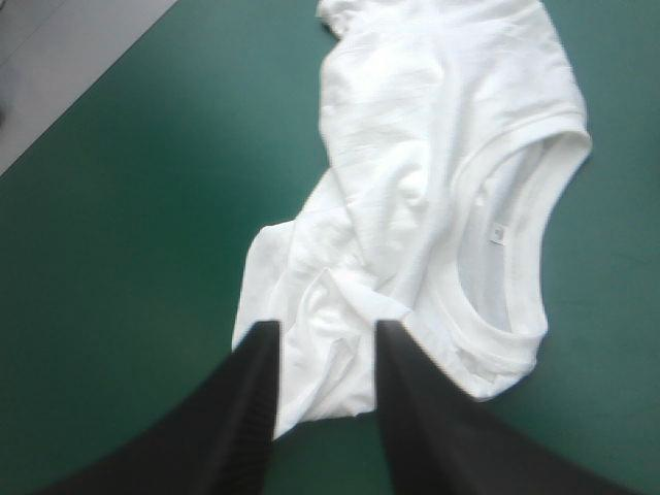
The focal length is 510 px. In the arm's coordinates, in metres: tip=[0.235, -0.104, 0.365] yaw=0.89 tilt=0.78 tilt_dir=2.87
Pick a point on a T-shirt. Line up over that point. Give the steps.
T-shirt: pixel (443, 154)
Going straight down, the gripper lands at: (473, 382)
Offset right in the image ≈ -0.001 m
Offset up in the image ≈ 0.178 m
Image right, in the arm's axes = (cos(yaw), sin(yaw)) = (cos(0.89), sin(0.89)) = (0.629, 0.777)
Image up, in the arm's axes = (-sin(yaw), cos(yaw)) = (-0.777, 0.629)
Move = offset right × image right + offset up × image up = -0.001 × (0.629, 0.777) + 0.178 × (-0.777, 0.629) = (-0.139, 0.111) m
New position = tip + move = (0.235, -0.104) + (-0.139, 0.111) = (0.096, 0.007) m
Length of the move = √((-0.139)² + 0.111²) = 0.178 m
Lined up before moving (within 0.02 m)? 0.178 ≥ 0.02, so no
